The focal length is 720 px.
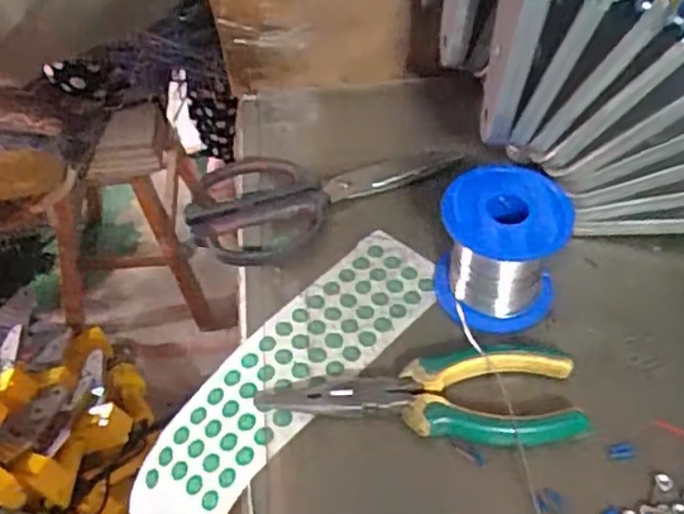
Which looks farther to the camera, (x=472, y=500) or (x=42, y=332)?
(x=42, y=332)

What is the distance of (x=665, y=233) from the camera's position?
0.42m

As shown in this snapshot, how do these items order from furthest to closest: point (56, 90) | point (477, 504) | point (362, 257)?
point (56, 90), point (362, 257), point (477, 504)

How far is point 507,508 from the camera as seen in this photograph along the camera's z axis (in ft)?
1.06

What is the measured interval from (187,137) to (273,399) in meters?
1.22

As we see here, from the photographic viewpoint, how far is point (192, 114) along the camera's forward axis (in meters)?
1.43

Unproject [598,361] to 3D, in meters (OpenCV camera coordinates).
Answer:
(0.134, 0.054, 0.376)

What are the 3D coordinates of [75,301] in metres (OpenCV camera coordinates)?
(-0.534, 0.090, 1.445)

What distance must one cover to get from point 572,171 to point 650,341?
0.10 metres

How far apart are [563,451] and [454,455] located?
0.05 meters

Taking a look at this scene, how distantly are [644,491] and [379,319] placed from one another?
156 mm

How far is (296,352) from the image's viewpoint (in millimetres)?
387

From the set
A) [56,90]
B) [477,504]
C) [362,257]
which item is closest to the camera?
[477,504]

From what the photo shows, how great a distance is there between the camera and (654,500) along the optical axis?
1.061ft

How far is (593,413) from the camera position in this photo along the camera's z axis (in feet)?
1.16

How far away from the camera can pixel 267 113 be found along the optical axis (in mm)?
540

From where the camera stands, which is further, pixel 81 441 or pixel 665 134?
pixel 81 441

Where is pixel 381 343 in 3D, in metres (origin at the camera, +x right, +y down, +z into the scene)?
(0.021, 0.047, 0.388)

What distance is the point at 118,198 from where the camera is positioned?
159.8 centimetres

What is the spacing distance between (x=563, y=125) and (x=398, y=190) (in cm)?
12.7

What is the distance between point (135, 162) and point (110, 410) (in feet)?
1.26

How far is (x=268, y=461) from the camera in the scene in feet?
1.14
